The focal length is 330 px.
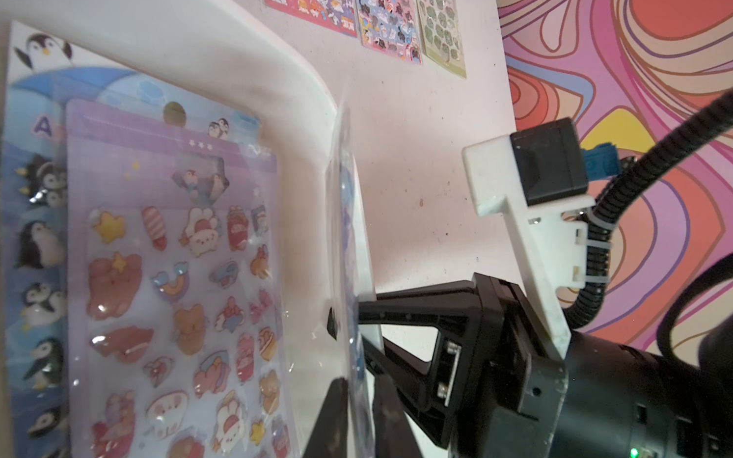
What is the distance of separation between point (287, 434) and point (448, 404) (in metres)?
0.100

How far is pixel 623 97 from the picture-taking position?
520mm

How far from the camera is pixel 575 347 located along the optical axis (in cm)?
15.0

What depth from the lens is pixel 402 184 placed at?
1.060 ft

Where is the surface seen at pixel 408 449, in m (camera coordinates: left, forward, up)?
(-0.008, 0.070, -0.042)

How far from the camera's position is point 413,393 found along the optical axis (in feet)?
0.549

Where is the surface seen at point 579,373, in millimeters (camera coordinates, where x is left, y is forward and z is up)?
(-88, 143, -56)

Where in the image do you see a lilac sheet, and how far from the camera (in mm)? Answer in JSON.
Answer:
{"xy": [175, 304], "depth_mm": 149}

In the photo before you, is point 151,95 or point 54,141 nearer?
point 54,141

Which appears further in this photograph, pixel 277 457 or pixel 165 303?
pixel 277 457

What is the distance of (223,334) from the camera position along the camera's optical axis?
6.65 inches

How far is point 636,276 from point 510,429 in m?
0.545

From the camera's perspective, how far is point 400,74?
13.38 inches

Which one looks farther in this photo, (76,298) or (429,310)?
(429,310)

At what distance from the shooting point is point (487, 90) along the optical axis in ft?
1.637

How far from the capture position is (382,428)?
7.6 centimetres

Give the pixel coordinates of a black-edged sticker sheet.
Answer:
(351, 254)

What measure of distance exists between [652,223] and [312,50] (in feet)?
1.809

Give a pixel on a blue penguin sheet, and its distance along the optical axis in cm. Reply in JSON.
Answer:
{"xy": [38, 254], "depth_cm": 10.6}

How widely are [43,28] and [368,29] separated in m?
0.255
